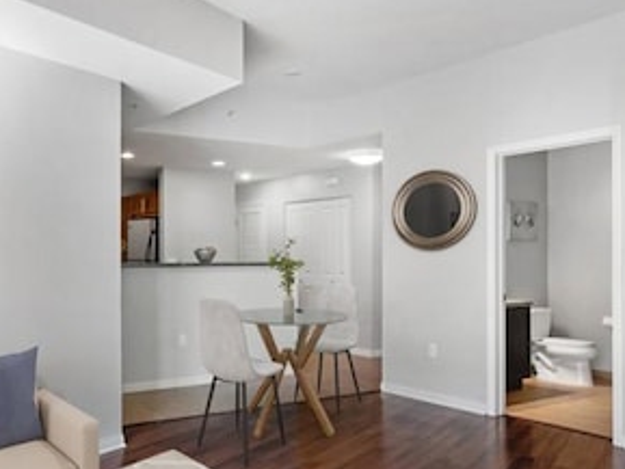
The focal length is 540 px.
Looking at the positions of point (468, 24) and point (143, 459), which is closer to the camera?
point (143, 459)

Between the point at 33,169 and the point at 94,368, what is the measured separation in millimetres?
1267

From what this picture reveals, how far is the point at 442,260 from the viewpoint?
15.3 ft

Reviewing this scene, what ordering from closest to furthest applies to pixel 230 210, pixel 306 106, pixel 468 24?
pixel 468 24, pixel 306 106, pixel 230 210

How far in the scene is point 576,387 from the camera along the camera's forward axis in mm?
5312

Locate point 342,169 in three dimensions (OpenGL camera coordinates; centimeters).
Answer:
(29, 81, -718)

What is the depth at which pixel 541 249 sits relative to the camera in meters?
6.19

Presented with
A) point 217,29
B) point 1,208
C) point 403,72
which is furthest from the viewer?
point 403,72

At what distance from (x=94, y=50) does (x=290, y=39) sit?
1.50 m

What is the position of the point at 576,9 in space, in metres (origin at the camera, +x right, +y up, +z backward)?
(1.54, 1.37, -3.82)

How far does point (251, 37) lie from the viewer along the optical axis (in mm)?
3803

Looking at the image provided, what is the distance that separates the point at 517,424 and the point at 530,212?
2.58 metres

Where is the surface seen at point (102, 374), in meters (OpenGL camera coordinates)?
(-1.34, -0.89, -3.20)

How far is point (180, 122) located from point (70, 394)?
2.86 meters

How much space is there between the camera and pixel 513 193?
5.93 meters

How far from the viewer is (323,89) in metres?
5.18

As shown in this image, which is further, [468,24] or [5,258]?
[468,24]

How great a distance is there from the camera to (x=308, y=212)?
7479 mm

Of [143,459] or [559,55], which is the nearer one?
[143,459]

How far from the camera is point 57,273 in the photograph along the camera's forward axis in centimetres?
296

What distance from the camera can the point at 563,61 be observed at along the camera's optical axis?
4153 mm

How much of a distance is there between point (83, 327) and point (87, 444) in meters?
1.15

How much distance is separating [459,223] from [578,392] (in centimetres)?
193
